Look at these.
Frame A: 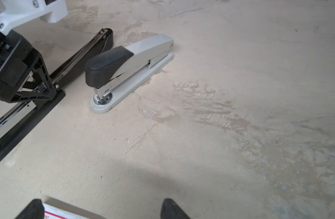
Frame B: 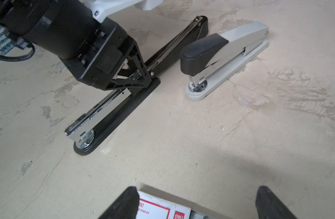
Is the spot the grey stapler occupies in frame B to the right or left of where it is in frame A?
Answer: right
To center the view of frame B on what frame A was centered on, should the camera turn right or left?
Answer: right
